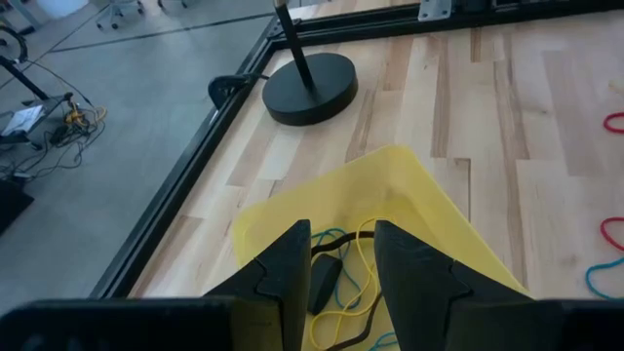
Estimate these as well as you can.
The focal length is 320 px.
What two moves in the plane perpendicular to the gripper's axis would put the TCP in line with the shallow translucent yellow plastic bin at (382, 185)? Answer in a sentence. It's 6.4cm right and 7.1cm down in the gripper's frame.
